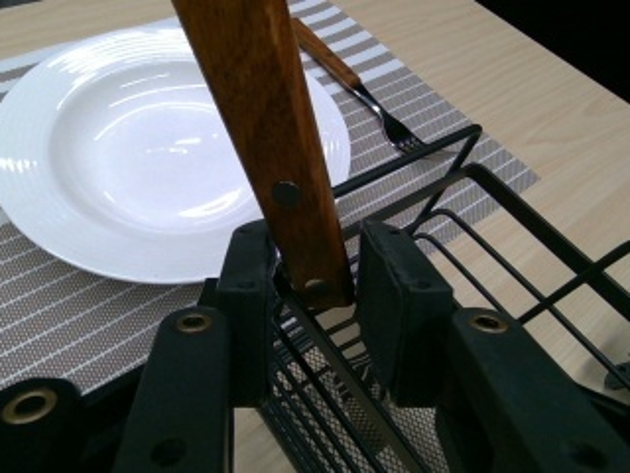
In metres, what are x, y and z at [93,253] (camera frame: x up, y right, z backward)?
(-0.008, -0.108, -0.201)

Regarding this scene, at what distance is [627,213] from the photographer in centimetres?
33.5

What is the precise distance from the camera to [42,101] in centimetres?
24.9

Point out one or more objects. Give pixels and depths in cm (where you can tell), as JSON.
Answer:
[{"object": "wooden-handled fork", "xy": [357, 83], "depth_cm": 35.1}, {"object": "white plate", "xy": [150, 148], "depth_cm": 27.3}, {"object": "black wire rack", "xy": [495, 207]}, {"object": "wooden-handled utensil", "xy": [274, 127]}]

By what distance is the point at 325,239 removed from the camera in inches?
3.49

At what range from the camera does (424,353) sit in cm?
8.0

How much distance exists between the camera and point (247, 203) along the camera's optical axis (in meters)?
0.26

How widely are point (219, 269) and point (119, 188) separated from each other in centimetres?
9.8

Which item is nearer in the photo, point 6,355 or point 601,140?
point 6,355

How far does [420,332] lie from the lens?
78 millimetres

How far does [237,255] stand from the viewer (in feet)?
0.29

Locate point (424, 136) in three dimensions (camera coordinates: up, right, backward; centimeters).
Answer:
(7.7, 8.4, -34.0)

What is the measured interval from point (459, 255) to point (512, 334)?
22.5 cm

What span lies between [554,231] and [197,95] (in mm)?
253

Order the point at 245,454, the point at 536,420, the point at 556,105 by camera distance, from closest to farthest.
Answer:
the point at 536,420, the point at 245,454, the point at 556,105

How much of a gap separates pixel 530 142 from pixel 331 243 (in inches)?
13.00

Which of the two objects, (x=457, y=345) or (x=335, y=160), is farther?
(x=335, y=160)

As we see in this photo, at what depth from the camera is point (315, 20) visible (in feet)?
1.33
